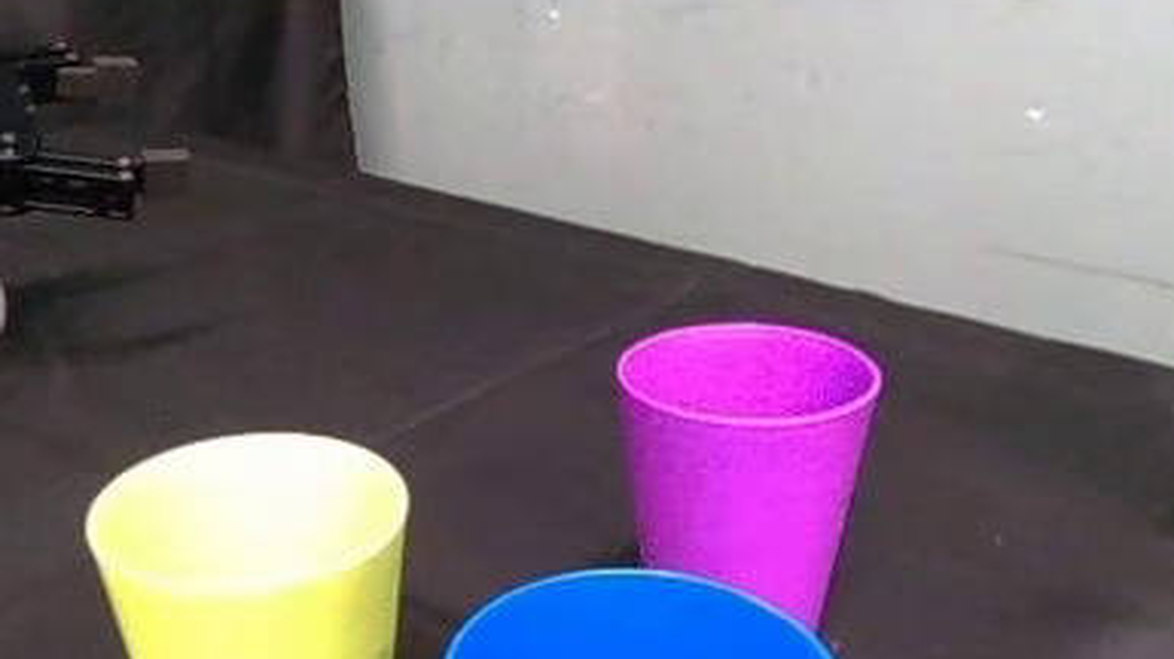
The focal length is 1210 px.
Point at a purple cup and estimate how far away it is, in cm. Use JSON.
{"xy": [773, 517], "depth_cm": 28.2}
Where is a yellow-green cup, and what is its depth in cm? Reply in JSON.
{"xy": [251, 550], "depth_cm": 27.3}
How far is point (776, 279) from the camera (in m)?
0.598
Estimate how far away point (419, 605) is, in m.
0.353
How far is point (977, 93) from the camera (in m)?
0.758
